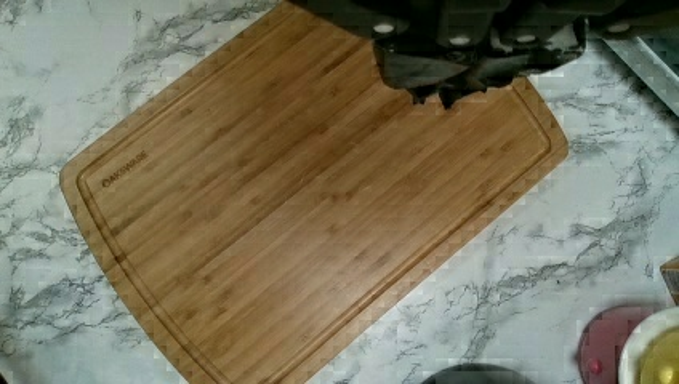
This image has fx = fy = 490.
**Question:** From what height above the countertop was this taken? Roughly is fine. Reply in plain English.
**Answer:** The camera is 18 inches above the countertop.

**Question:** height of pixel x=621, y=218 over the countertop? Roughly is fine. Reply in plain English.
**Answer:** Relative to the countertop, the height of pixel x=621, y=218 is 0 inches.

